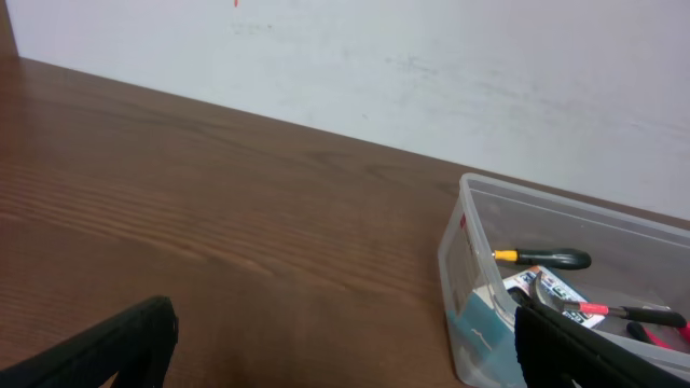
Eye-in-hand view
What's the approach distance from the fingertips to the dark screwdriver handle located at (564, 258)? [cm]

roughly 23.8 centimetres

Determine if the end effector, advanced 10 centimetres along its pointing direction, would still be short of the box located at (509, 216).

yes

Where is the box left-right relative to the gripper fingers, and how far? [cm]

right: 17.5 centimetres

What lateral offset separates the dark screwdriver handle located at (564, 258) from the gripper's fingertips? [cm]

right: 23.5 centimetres

